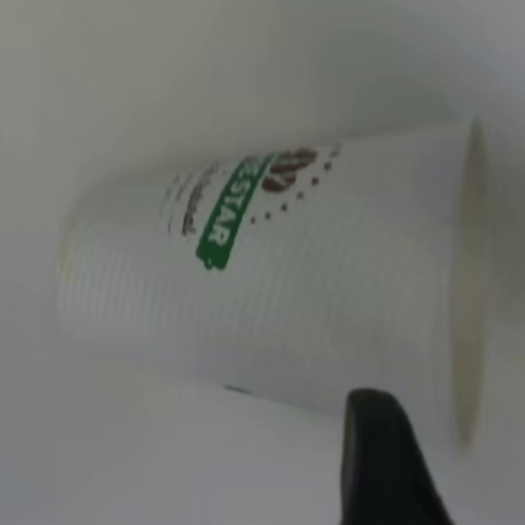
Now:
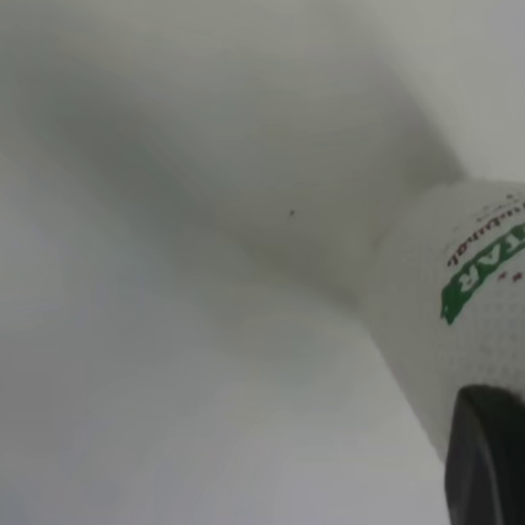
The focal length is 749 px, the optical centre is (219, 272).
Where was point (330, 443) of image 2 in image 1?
[210, 493]
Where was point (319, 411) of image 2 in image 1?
[200, 463]
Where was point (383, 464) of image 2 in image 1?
[257, 521]
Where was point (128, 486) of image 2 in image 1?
[50, 500]
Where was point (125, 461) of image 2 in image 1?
[49, 479]
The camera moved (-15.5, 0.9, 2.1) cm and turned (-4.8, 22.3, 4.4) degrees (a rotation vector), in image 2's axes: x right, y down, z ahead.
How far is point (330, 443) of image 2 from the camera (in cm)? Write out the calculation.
Match in image 1: (210, 493)
Lens distortion: small
With the camera's turn undone = (210, 493) rotated by (4.8, -22.3, -4.4) degrees = (-78, 452)
Parallax in x = -78 - 330 = -408 px
Pixels from centre = -78 - 219 = -297 px
Depth = (focal length * move right - pixels from centre * move ahead) / parallax = (749 * (-15.5) - (-297) * 2.1) / (-408) = (-11609.5 - (-623.7)) / (-408) = -10985.8 / (-408) = 26.9 cm
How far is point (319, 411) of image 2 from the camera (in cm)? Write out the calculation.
Match in image 1: (200, 463)
Lens distortion: small
With the camera's turn undone = (200, 463) rotated by (4.8, -22.3, -4.4) degrees = (-93, 423)
Parallax in x = -93 - 319 = -412 px
Pixels from centre = -93 - 219 = -312 px
Depth = (focal length * move right - pixels from centre * move ahead) / parallax = (749 * (-15.5) - (-312) * 2.1) / (-412) = (-11609.5 - (-655.2)) / (-412) = -10954.3 / (-412) = 26.6 cm
